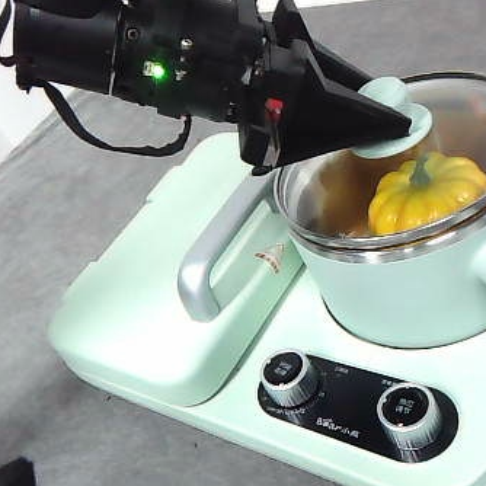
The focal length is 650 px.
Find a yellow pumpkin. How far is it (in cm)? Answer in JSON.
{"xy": [434, 185], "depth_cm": 41.7}
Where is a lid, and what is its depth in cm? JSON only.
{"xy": [483, 118], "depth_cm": 39.4}
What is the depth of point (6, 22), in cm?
31.7
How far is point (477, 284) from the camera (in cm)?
36.7
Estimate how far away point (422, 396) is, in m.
0.362
